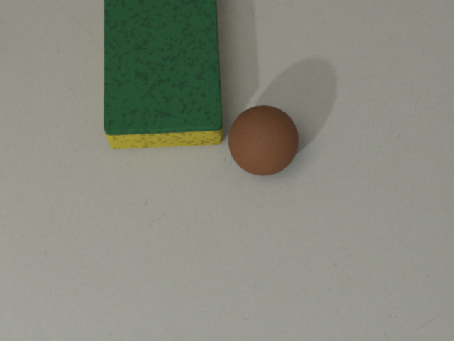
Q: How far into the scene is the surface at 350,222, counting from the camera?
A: 50.8 cm.
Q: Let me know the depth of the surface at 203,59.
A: 51.4 cm.
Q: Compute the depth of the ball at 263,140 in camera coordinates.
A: 48.5 cm.
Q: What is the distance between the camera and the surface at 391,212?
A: 51.0 cm.
